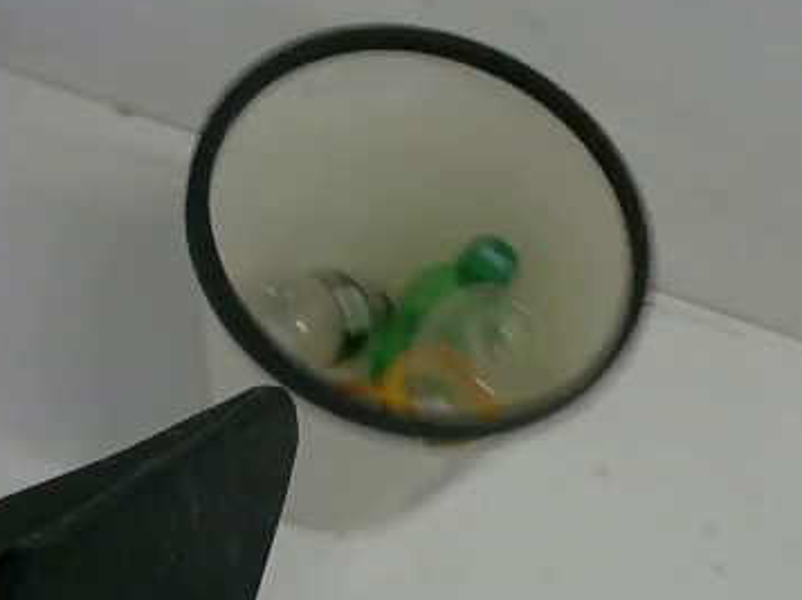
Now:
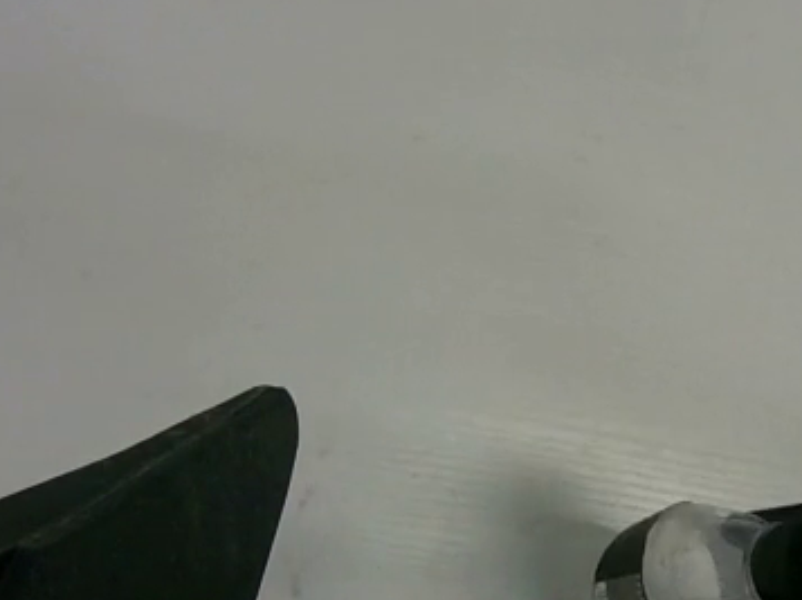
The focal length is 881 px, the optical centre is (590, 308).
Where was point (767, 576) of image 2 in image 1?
moved
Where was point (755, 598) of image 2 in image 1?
moved
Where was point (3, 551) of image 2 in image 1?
on the gripper
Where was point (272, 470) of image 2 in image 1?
on the gripper
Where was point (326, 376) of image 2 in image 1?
out of view
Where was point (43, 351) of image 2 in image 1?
out of view
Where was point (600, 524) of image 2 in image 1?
out of view
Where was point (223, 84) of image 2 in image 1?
out of view
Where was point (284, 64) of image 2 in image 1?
out of view
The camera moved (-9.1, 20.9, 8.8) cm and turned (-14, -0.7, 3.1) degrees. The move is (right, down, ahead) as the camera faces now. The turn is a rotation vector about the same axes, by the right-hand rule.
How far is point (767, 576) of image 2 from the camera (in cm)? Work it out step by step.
Same point in image 1: it moved, so can't triangulate
Depth by eye ≈ 27.9 cm
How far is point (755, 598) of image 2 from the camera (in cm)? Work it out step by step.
Same point in image 1: it moved, so can't triangulate
Depth by eye ≈ 28.0 cm
